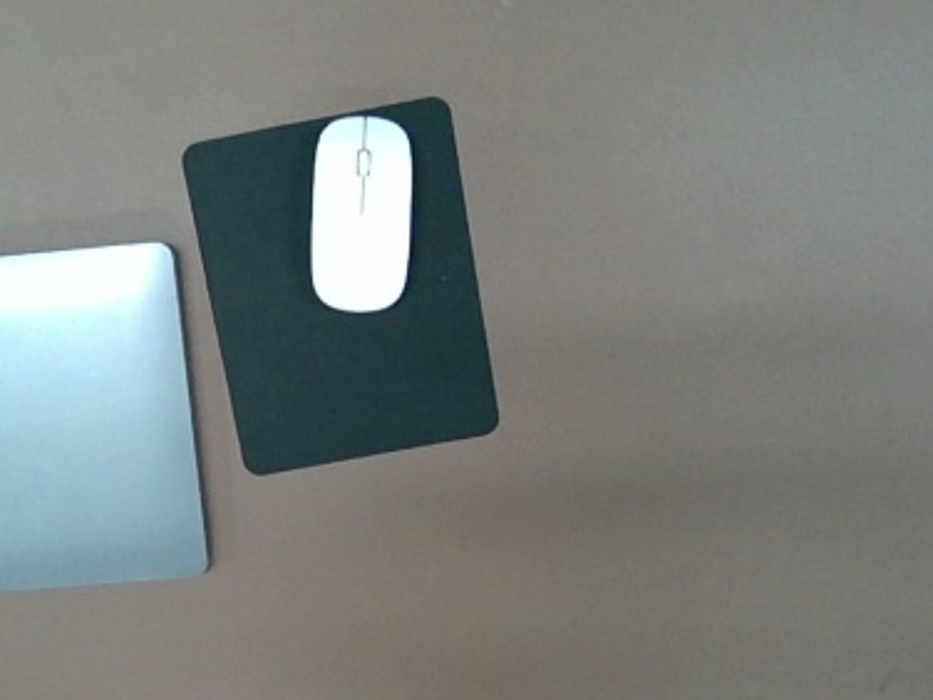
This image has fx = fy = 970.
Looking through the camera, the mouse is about twenty-two inches away.
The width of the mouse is two inches.
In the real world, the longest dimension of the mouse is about four inches.
